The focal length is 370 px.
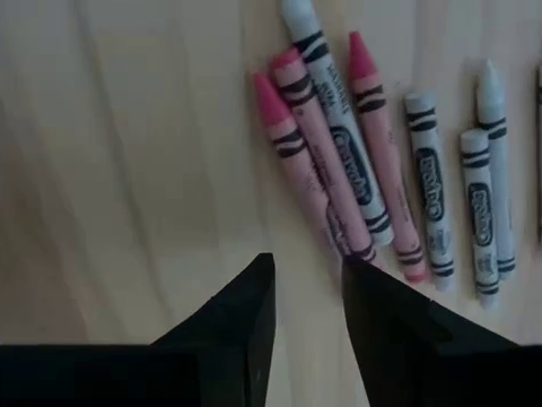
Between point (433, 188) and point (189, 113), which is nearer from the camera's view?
point (189, 113)

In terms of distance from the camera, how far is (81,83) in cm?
9.2

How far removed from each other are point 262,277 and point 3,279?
73mm

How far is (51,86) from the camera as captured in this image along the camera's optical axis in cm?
9.0

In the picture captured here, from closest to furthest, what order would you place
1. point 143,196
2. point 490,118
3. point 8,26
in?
point 8,26 → point 143,196 → point 490,118

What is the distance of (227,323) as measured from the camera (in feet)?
0.213

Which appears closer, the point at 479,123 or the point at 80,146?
the point at 80,146

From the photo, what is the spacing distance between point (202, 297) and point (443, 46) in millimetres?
113

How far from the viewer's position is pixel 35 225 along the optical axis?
0.099m

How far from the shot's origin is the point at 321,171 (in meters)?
0.114

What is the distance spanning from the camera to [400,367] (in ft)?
0.218

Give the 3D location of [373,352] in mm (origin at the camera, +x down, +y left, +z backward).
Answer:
(32, -22, -80)

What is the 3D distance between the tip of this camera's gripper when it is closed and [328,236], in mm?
18

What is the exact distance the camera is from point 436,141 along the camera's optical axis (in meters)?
0.123

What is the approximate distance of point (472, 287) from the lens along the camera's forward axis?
0.158 metres

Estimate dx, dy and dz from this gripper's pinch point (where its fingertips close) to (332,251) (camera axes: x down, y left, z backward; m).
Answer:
(-0.003, -0.009, -0.018)

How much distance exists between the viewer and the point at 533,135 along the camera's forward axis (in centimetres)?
14.1

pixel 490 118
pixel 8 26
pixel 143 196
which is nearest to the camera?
pixel 8 26

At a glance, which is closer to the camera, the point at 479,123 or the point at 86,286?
the point at 86,286

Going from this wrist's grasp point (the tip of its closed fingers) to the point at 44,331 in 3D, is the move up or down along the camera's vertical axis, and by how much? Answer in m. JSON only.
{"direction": "down", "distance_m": 0.019}

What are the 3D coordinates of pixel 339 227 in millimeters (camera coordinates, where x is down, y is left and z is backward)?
(8, -23, -124)

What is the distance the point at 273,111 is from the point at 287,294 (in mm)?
64

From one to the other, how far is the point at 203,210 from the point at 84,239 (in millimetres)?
34

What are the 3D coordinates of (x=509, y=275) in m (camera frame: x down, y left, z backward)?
(0.031, -0.102, -0.154)

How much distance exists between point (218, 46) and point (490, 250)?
0.422ft

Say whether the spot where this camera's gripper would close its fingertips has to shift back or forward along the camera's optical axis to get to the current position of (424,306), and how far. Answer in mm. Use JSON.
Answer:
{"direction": "back", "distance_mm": 37}

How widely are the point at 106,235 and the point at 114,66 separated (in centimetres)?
4.6
